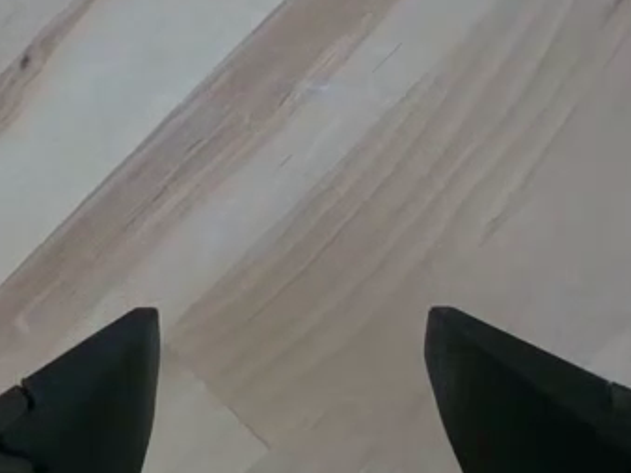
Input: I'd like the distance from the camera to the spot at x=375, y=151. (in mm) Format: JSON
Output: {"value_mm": 187}
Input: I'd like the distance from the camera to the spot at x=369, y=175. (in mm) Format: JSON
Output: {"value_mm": 187}
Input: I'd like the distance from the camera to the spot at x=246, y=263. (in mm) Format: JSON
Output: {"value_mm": 184}
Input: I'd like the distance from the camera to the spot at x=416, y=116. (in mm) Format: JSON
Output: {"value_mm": 188}
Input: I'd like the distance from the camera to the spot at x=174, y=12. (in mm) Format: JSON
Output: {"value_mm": 183}
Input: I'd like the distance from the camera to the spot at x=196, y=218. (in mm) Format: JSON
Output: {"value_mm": 183}
